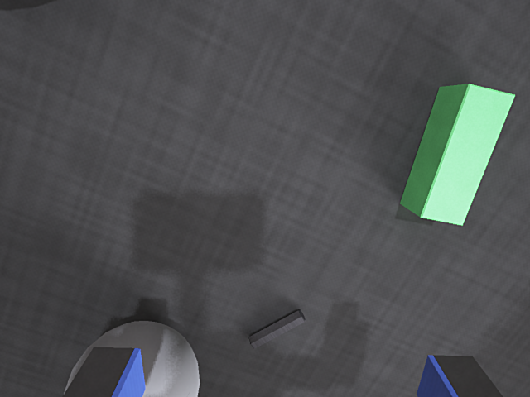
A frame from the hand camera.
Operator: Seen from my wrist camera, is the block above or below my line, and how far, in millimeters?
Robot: In the gripper's frame, the block sits relative to its pointing line, up or down, at 61 mm up.
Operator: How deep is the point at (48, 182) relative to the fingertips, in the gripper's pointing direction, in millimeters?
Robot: The approach-axis offset between the TCP and the point at (48, 182) is 84 mm.
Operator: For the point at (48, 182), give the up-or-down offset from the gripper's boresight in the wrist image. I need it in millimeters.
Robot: To line the gripper up with the point at (48, 182) in its own frame, it must move 41 mm up.
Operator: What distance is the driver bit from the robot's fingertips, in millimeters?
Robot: The gap from the gripper tips to the driver bit is around 89 mm.
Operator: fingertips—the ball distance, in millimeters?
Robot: The ball is located 77 mm from the end effector's fingertips.
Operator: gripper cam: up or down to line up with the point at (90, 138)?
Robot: As shown by the wrist cam, the gripper reaches the point at (90, 138) in aim by moving up.
